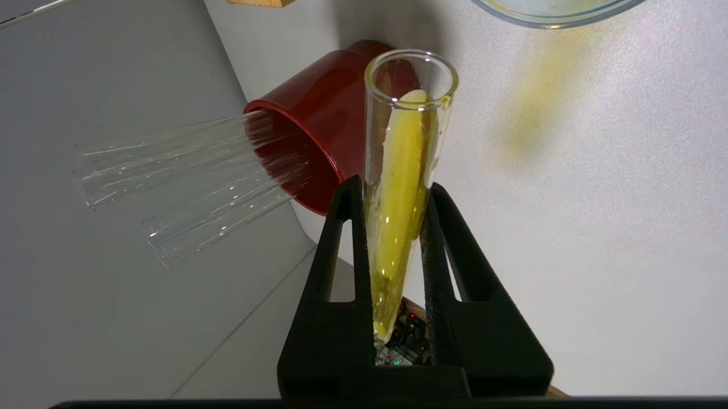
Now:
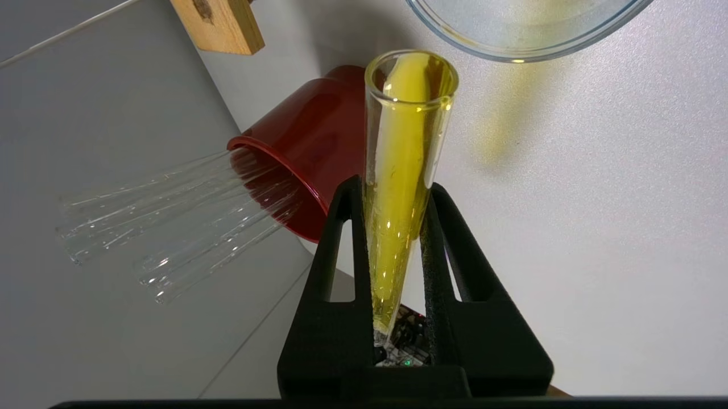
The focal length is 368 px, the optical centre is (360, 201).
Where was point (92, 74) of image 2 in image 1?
[111, 36]
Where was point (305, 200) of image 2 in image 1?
[315, 175]
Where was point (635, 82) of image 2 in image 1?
[664, 61]
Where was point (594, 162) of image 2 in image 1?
[612, 146]
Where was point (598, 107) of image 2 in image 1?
[622, 88]
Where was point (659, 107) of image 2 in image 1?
[686, 88]
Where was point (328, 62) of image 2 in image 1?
[349, 36]
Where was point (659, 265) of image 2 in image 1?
[669, 256]
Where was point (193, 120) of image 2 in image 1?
[206, 93]
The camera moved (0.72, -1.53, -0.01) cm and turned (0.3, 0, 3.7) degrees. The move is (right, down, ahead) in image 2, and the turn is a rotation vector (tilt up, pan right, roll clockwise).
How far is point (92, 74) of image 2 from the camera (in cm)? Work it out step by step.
Same point in image 1: (111, 36)
Lens distortion: small
Without the rotation = (111, 36) rotated by (-0.3, 0, -3.7) degrees = (102, 55)
Disparity in y = 55 - 74 = -19 px
Pixels from centre = 55 - 201 = -146 px
Depth = (focal length * move down - pixels from centre * move ahead) / disparity = (368 * (-1.53) - (-146) * (-0.01)) / (-19) = (-563.04 - 1.46) / (-19) = -564.5 / (-19) = 29.7 cm
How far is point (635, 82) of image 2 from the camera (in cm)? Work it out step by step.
Same point in image 1: (664, 61)
Lens distortion: small
Without the rotation = (664, 61) rotated by (-0.3, 0, -3.7) degrees = (654, 44)
Disparity in y = 44 - 82 = -38 px
Pixels from centre = 44 - 201 = -157 px
Depth = (focal length * move down - pixels from centre * move ahead) / disparity = (368 * (-1.53) - (-157) * (-0.01)) / (-38) = (-563.04 - 1.57) / (-38) = -564.61 / (-38) = 14.9 cm
